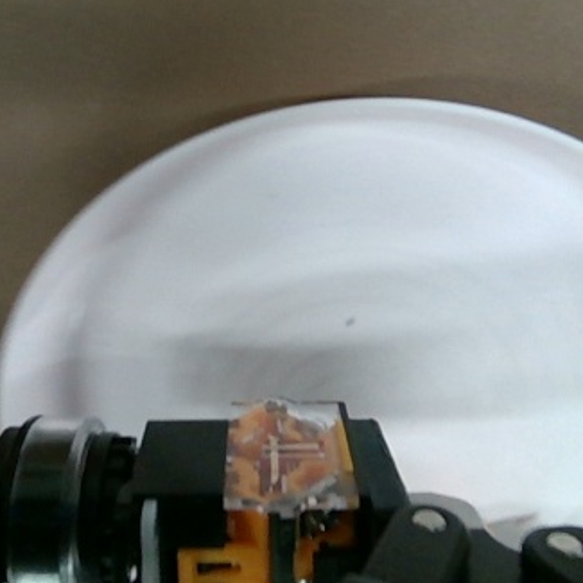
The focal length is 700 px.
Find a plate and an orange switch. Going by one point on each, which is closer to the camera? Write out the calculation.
Plate: at (519, 282), depth ≈ 16.3 cm
Orange switch: at (277, 506), depth ≈ 11.5 cm
Compare the depths: 11.5 < 16.3
Closer: orange switch
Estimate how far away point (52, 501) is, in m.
0.12
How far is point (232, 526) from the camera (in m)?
0.12
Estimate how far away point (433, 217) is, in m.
0.16
